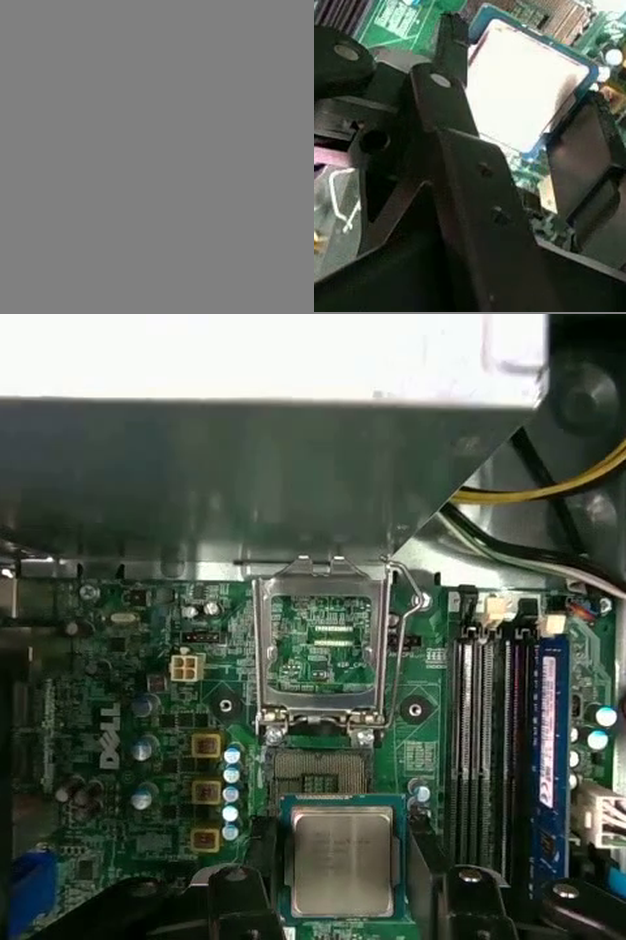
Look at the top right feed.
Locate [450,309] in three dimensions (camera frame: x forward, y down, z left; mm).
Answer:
(71, 20, 3)

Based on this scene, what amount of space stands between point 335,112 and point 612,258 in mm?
61

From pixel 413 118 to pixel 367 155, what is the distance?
0.015 meters

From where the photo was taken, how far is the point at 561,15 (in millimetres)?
189

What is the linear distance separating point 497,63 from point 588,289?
7.3cm

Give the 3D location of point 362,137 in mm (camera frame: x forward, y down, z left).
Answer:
(108, -4, 21)

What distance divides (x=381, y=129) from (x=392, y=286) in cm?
4.5

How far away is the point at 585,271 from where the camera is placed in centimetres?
8.9

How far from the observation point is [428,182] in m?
0.089

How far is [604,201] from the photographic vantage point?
12.4 centimetres

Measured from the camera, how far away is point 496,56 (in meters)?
0.142

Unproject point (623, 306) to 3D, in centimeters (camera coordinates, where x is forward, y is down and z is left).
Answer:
(8.7, 2.4, -2.4)

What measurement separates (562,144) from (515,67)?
0.026m

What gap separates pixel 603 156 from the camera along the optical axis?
129mm

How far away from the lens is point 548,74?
0.145 meters

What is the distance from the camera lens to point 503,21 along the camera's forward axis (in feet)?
0.449

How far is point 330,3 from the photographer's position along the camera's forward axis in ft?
0.608

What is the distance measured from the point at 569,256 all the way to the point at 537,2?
118 mm
